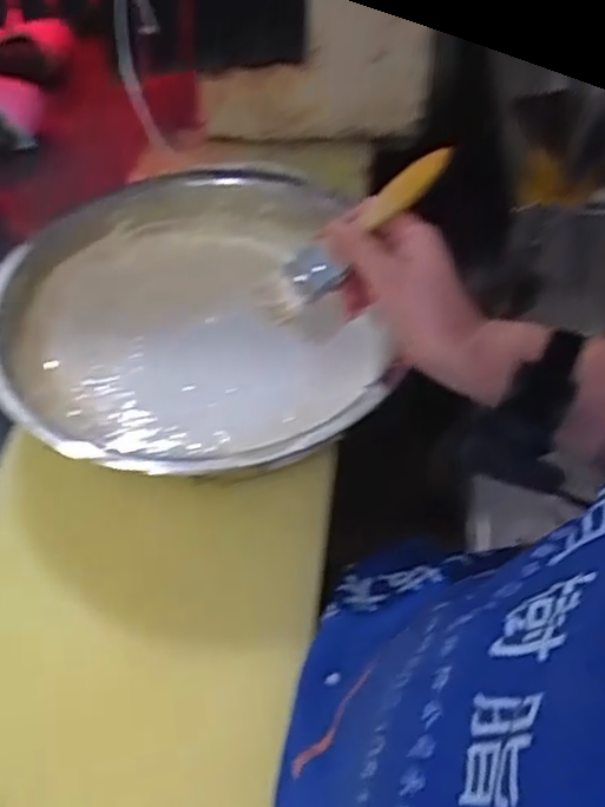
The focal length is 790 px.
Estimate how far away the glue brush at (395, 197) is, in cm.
53.0
